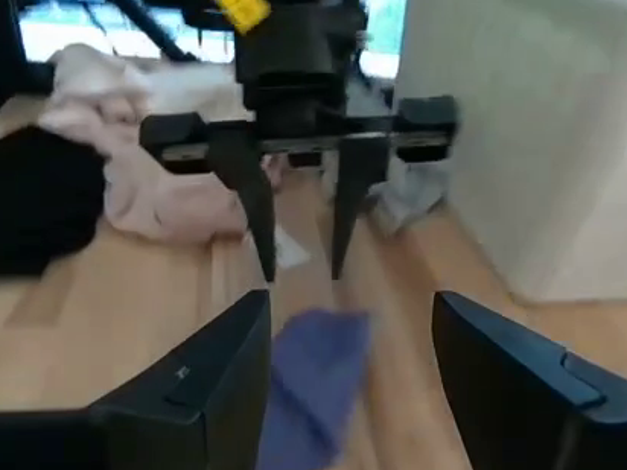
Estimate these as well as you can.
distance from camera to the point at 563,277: 36.4 cm
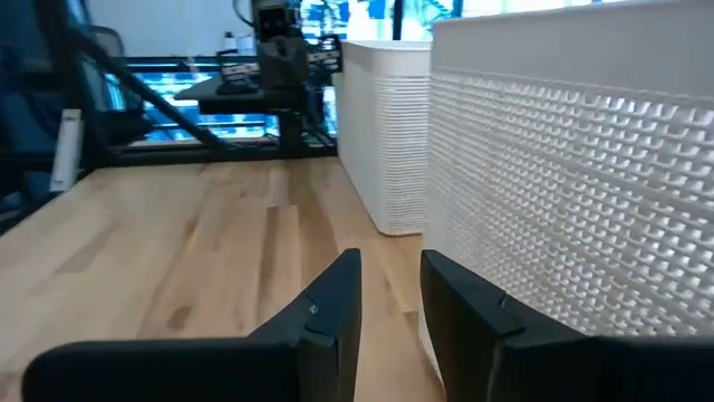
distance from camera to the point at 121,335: 30.1 cm
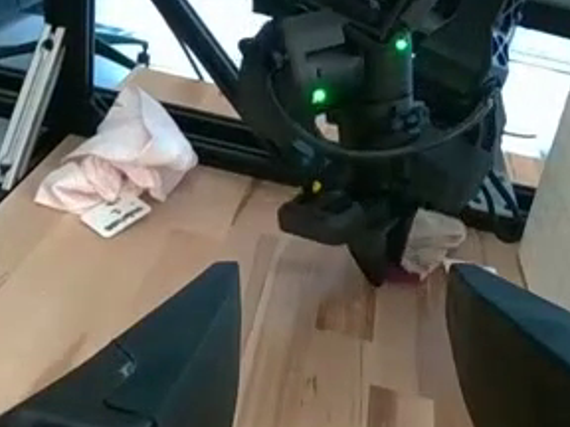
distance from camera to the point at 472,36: 50.9 cm
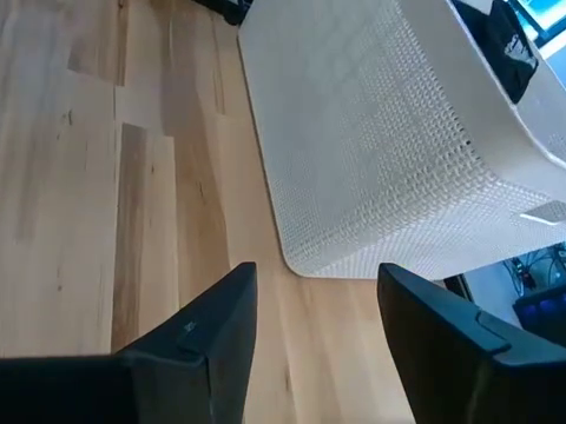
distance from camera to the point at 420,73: 23.4 cm
